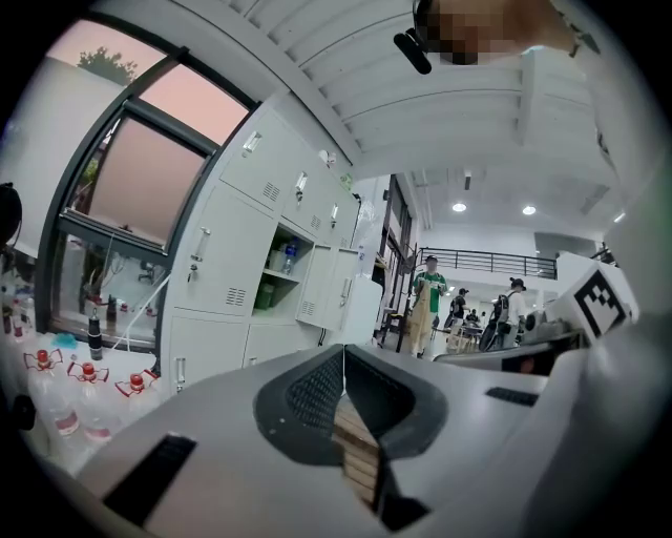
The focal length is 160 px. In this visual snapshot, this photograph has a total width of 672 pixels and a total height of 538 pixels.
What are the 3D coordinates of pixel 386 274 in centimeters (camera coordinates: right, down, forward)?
(67.8, 8.0, 216.1)

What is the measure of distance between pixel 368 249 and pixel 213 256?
112.1 centimetres

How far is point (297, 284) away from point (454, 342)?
4745mm

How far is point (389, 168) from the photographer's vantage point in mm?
1635

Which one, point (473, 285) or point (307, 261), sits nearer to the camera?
point (307, 261)

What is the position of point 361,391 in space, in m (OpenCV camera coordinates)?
(0.015, 0.076, 0.084)

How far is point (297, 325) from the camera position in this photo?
783 millimetres

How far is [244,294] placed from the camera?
554 millimetres

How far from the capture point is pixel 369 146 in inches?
65.00

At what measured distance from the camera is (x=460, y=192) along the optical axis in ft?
14.099

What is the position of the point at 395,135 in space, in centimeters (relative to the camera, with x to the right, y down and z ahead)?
(62.6, -147.7, 138.3)

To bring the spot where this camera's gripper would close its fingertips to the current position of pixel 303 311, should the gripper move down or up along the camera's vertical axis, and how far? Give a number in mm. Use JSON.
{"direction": "down", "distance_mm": 164}

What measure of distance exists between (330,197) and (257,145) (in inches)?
19.22

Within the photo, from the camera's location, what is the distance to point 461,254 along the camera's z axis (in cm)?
556.2

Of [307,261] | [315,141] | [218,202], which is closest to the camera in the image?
[218,202]

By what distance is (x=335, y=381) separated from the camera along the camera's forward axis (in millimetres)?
91

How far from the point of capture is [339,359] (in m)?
0.101

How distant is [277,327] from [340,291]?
0.344 m

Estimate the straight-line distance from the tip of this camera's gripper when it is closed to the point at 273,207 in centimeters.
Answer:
66.1

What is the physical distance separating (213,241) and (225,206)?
128 millimetres

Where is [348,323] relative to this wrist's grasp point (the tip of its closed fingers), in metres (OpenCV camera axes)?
(0.055, 0.297, 0.883)

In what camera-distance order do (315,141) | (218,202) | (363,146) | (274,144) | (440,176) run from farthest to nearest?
1. (440,176)
2. (363,146)
3. (315,141)
4. (274,144)
5. (218,202)

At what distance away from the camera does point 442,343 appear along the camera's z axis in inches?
152.18

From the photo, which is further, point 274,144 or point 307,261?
point 307,261

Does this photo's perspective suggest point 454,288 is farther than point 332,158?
Yes

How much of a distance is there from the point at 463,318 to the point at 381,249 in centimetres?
310.7

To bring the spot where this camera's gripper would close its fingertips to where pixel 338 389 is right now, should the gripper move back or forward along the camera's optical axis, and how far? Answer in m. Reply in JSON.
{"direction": "back", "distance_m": 0.018}
